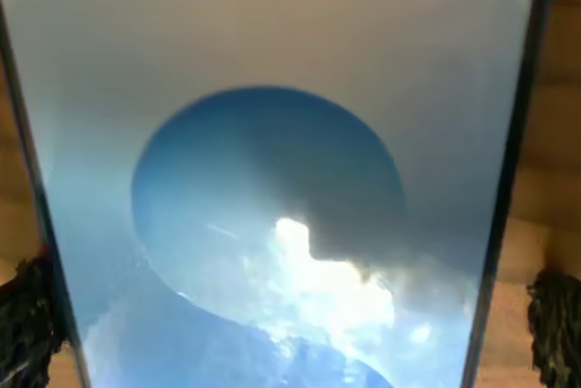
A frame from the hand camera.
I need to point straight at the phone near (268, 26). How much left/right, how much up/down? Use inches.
0.1 inches left and 2.2 inches up should do it.
